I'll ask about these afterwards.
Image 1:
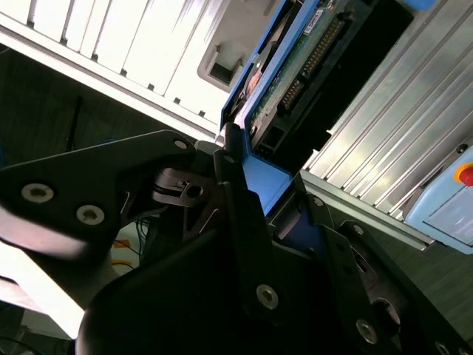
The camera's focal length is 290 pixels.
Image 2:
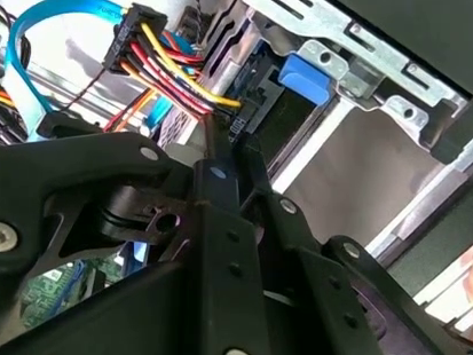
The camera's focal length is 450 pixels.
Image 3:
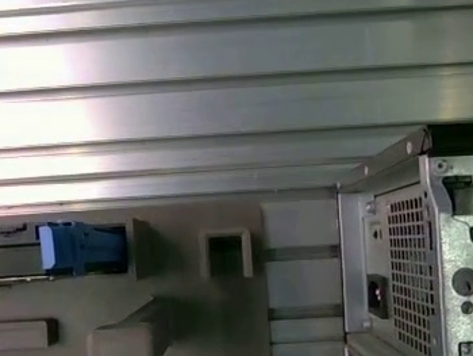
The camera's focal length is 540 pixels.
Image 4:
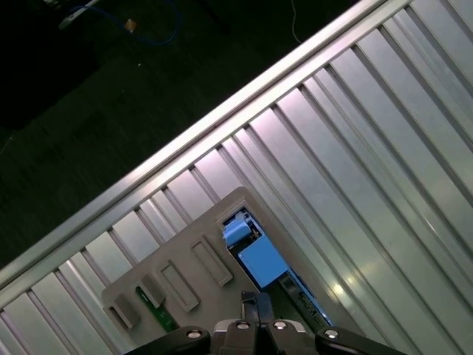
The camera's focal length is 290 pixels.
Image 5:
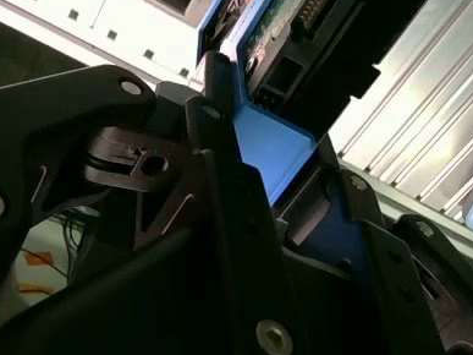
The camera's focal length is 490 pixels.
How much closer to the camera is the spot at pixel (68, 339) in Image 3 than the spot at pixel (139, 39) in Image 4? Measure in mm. 795 millimeters.
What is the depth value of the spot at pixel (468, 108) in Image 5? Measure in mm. ~520 millimeters.
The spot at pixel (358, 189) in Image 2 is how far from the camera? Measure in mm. ~235 millimeters.
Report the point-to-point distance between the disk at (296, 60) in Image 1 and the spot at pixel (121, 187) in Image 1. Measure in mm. ~95 millimeters.
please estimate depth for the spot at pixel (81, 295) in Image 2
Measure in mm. ~323 millimeters.
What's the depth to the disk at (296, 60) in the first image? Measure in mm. ~133 millimeters.
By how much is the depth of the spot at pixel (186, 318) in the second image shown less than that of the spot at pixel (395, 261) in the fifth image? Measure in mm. 28 millimeters.
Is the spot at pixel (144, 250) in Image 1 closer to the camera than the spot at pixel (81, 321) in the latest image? No.
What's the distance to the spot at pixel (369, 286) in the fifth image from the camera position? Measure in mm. ~93 millimeters.
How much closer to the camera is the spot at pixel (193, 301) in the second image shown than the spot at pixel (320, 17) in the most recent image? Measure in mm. 53 millimeters.
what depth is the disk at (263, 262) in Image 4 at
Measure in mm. ~182 millimeters.
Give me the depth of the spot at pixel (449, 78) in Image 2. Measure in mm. ~139 millimeters.
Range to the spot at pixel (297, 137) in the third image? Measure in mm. ~371 millimeters.
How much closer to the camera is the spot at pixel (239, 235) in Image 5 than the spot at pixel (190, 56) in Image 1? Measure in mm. 307 millimeters.
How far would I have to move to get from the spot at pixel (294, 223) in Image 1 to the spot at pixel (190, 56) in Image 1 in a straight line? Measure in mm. ~333 millimeters.
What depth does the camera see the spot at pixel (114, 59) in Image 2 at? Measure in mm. ~146 millimeters.
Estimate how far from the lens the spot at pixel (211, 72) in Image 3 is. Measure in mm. ~376 millimeters.
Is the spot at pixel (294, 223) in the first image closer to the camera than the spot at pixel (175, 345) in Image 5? No.
